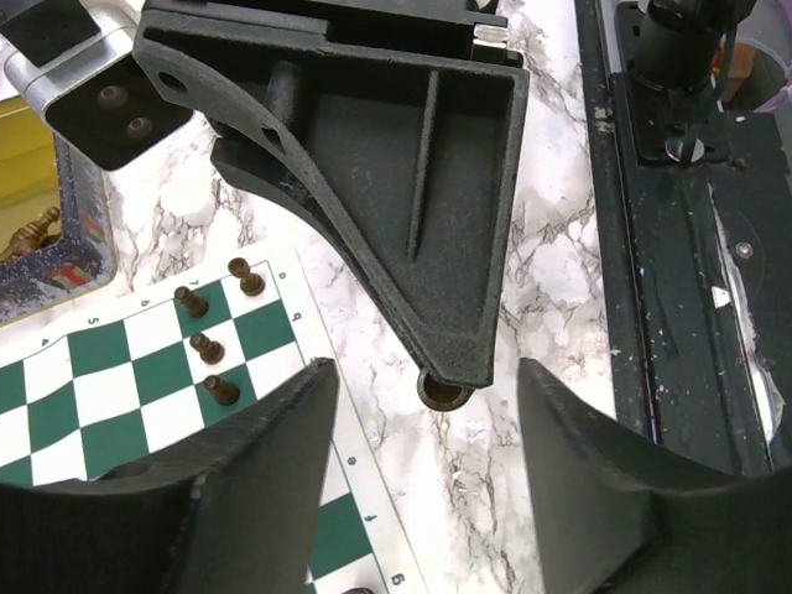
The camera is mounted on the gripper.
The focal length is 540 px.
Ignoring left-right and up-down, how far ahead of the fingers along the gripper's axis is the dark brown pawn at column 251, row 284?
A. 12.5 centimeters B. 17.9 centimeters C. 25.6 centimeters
B.

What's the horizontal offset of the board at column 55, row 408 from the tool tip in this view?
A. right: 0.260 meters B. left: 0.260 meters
B.

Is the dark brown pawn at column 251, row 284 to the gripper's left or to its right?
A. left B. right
A.

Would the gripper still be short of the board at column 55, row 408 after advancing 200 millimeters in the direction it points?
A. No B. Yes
A.

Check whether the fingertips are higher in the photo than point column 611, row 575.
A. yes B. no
A.

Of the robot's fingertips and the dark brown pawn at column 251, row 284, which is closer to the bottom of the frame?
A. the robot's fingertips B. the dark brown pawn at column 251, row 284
A.

